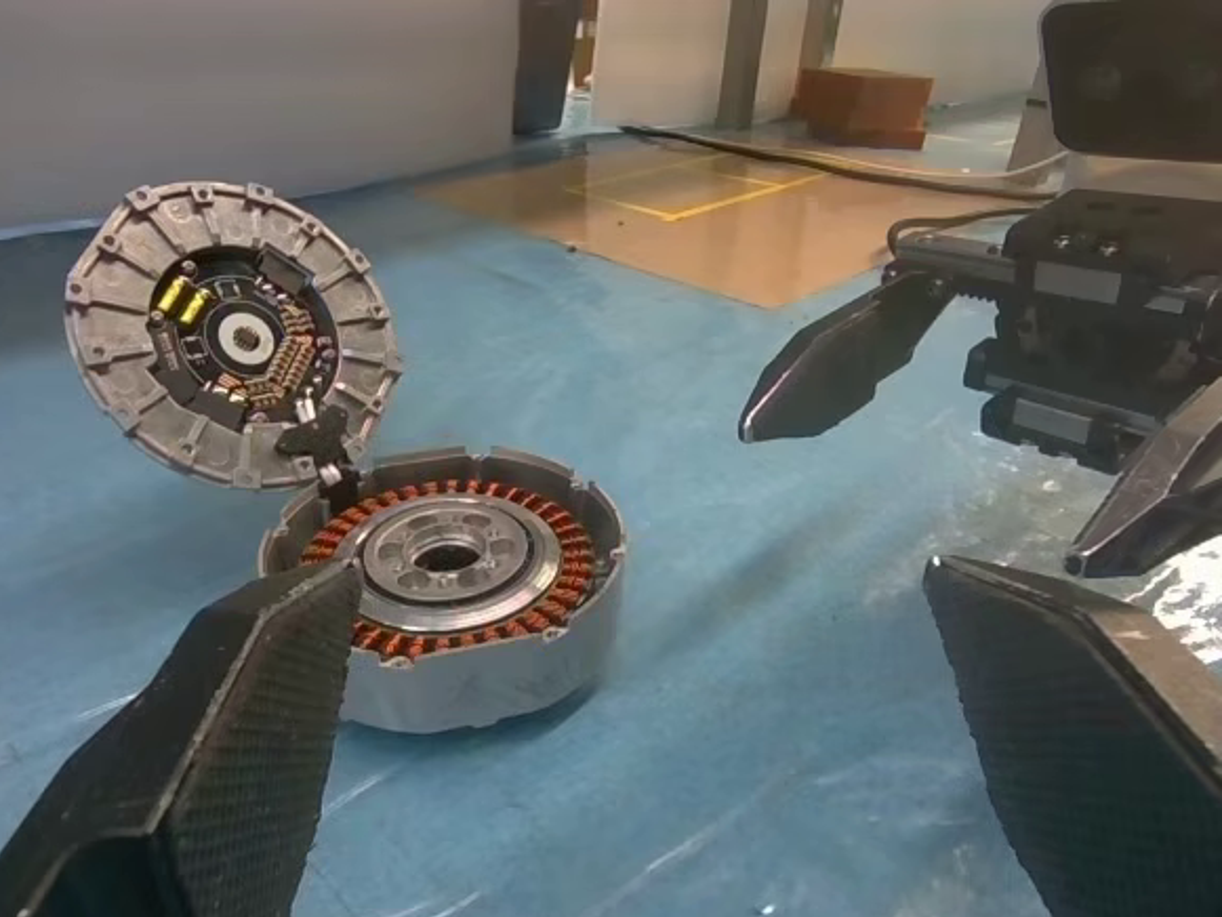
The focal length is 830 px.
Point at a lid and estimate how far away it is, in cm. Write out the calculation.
Pixel: (228, 324)
Endpoints: (88, 247), (374, 424)
Span in pixels = √((374 − 88)² + (424 − 247)²) = 336 px
Actual span ≈ 8.7 cm
Depth = focal length × actual span / span in pixels = 830 × 8.7 / 336 = 21.5 cm
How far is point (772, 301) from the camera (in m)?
0.458
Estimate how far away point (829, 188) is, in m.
0.706
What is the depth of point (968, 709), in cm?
9.0
